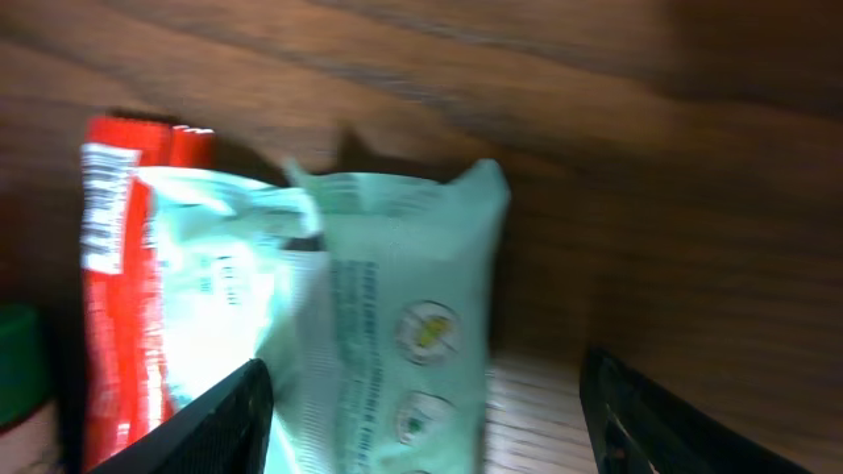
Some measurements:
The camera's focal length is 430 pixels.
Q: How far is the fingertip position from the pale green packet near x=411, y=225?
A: The gap is 1.5 inches.
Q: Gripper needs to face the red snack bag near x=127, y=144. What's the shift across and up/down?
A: 2.9 inches to the left and 1.9 inches up.
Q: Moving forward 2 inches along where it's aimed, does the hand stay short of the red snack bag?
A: Nope.
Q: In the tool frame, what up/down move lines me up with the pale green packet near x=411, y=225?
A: It's 1.4 inches up in the gripper's frame.
